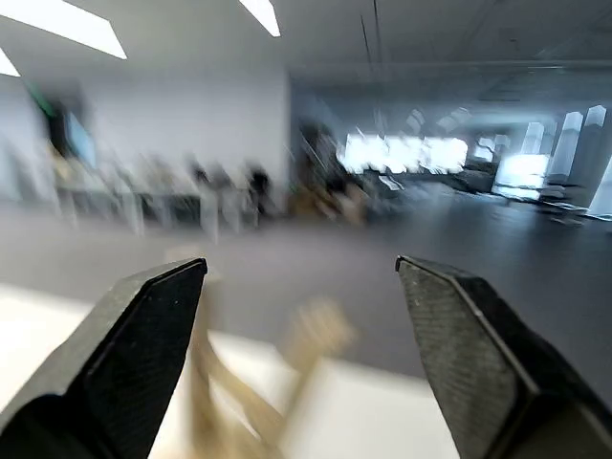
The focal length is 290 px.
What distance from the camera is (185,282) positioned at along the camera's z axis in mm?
85

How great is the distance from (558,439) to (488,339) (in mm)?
17

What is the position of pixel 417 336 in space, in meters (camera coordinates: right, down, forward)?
(0.033, 0.025, 0.083)

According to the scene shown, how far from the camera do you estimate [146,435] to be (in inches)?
2.57

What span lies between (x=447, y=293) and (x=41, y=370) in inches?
3.34

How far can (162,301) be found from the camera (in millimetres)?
72

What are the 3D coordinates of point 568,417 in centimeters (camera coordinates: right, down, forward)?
(4.1, 2.6, 4.4)

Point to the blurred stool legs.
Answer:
(249, 394)

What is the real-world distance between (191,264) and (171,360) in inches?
1.17

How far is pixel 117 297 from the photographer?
6.5 centimetres

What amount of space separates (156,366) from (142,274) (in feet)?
0.077

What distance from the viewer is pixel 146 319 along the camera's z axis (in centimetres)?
6.6

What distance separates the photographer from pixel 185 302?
85 millimetres

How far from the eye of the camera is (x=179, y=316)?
8.0 centimetres

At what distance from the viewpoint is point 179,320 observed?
8.0cm
